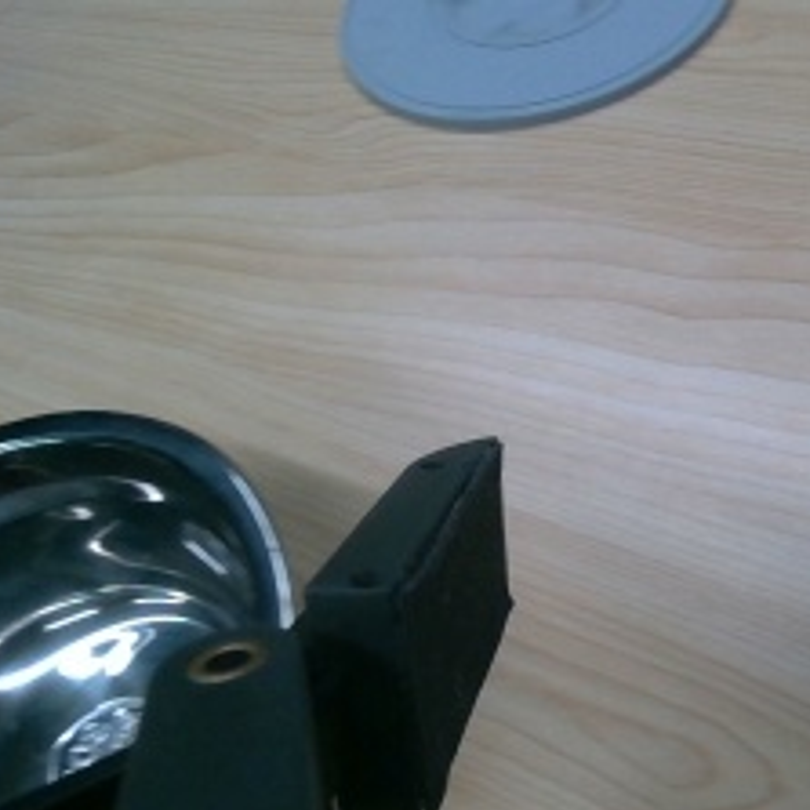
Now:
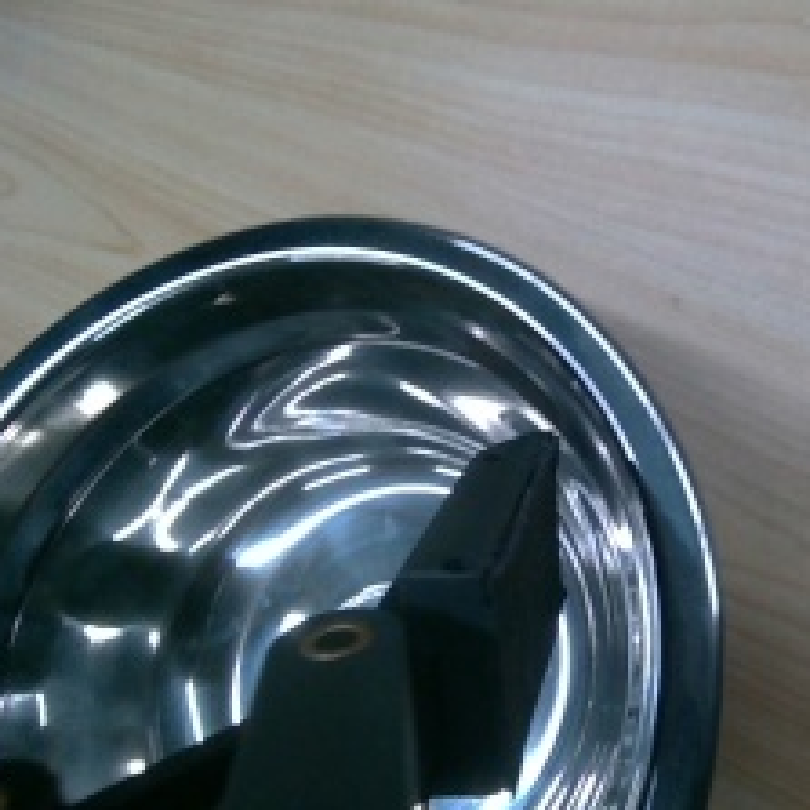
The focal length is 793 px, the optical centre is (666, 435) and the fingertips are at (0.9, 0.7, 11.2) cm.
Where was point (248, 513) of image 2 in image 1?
out of view
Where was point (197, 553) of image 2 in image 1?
out of view
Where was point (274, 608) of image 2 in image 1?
[23, 728]
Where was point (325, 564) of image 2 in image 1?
[69, 690]
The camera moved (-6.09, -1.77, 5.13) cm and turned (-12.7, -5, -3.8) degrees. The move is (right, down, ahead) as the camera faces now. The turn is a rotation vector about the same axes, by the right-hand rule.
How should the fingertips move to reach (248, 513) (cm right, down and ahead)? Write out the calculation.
Match in image 1: out of view, so can't triangulate
Estimated depth: about 15.1 cm
Right of the camera = (x - centre x) * depth / focal length = (248 - 666) * 15.1 / 793 = -8.0 cm
Down from the camera = (y - centre y) * depth / focal length = (513 - 435) * 15.1 / 793 = 1.5 cm
From the fingertips = (right, down, depth) - fingertips = (-8.0, 1.5, 15.1) - (0.9, 0.7, 11.2) = (-8.9, 0.8, 3.9) cm
Between the fingers? no
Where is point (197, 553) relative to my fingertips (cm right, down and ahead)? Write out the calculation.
Match in image 1: out of view, so can't triangulate
Estimated depth: about 15.0 cm
Right of the camera = (x - centre x) * depth / focal length = (197 - 666) * 15.0 / 793 = -8.9 cm
Down from the camera = (y - centre y) * depth / focal length = (553 - 435) * 15.0 / 793 = 2.2 cm
From the fingertips = (right, down, depth) - fingertips = (-8.9, 2.2, 15.0) - (0.9, 0.7, 11.2) = (-9.8, 1.5, 3.8) cm
Between the fingers? no
